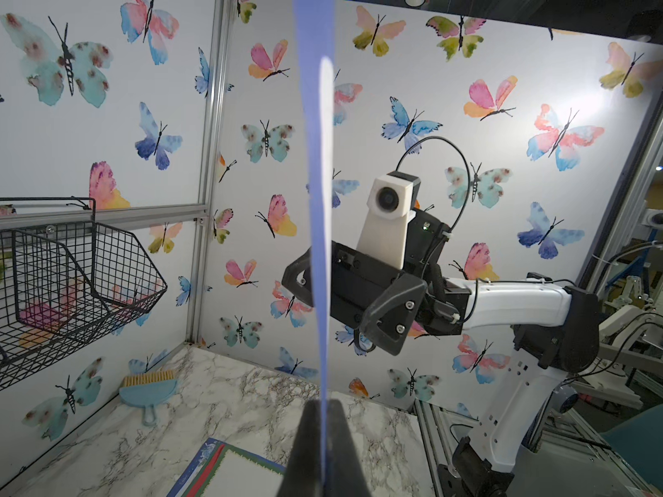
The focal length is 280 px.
Operator: Which lies at a shorter distance from the camera: the surface at (56, 155) or the small blue brush at (148, 387)?
Robot: surface at (56, 155)
Operator: Estimate the true distance between the surface at (547, 319) and the surface at (568, 102). Answer in metres.
Robot: 0.539
Operator: Find the depth of the surface at (547, 319). Answer in metres.
Robot: 0.412
